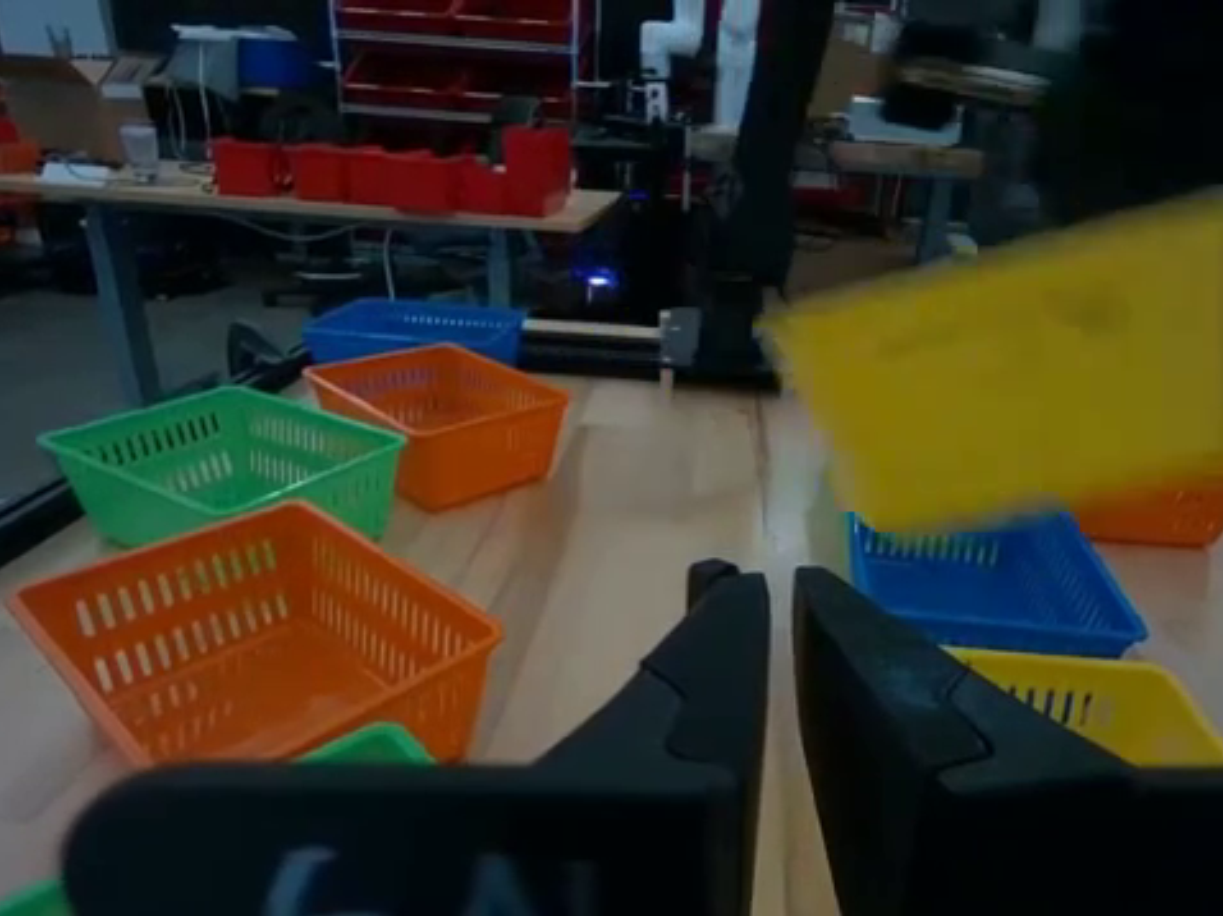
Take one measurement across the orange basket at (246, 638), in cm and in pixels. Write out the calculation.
Actual size: about 16.0 cm
Opposite edges: (32, 638), (498, 627)
Apparent size = sqrt((498 - 32)^2 + (638 - 627)^2) = 466 px
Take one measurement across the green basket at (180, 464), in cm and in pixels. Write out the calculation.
Actual size: about 17.5 cm
Opposite edges: (63, 470), (396, 460)
Apparent size = sqrt((396 - 63)^2 + (470 - 460)^2) = 333 px
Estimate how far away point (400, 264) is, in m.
3.359
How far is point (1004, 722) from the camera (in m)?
0.065
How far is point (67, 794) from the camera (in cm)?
29.6
